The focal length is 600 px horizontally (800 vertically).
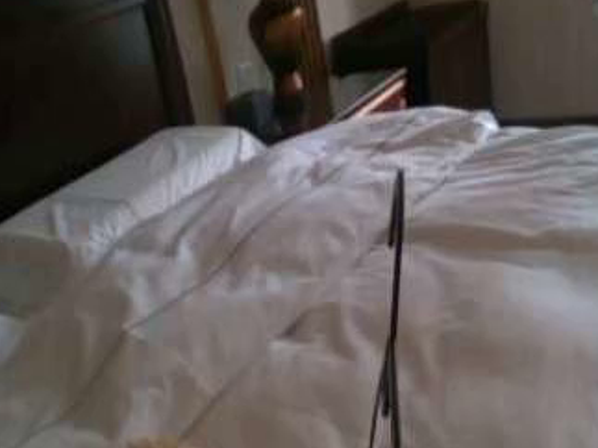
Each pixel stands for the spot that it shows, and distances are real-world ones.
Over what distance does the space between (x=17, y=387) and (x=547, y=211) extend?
922 millimetres

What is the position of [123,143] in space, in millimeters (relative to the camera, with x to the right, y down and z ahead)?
(-547, -187, 1990)

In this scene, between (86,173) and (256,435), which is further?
(86,173)

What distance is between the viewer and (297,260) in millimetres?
1059

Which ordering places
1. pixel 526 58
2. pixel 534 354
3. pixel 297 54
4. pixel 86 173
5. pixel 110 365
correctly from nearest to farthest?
pixel 534 354 < pixel 110 365 < pixel 86 173 < pixel 297 54 < pixel 526 58

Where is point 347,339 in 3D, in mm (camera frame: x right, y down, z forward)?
(73, 127, 874)

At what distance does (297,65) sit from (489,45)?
143.3 cm

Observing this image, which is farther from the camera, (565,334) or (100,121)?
(100,121)

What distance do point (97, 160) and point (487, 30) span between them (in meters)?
2.185

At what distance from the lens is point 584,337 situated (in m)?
0.741

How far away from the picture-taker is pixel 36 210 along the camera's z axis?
1580mm

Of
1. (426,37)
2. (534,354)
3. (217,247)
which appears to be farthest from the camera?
(426,37)

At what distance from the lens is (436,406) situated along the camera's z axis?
2.368 ft

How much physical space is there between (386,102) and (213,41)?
663mm

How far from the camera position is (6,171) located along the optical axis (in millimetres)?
1705

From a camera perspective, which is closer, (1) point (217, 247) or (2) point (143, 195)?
(1) point (217, 247)

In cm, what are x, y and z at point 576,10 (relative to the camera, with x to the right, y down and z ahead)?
(140.5, -81.0, 296.4)

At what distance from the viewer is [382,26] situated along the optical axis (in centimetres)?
314.4

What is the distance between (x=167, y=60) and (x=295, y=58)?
0.465 m

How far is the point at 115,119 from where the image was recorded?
1972 mm

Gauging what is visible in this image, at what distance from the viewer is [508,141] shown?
1390 mm

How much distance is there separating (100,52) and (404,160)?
1.042m

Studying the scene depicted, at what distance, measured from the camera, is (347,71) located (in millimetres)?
2861
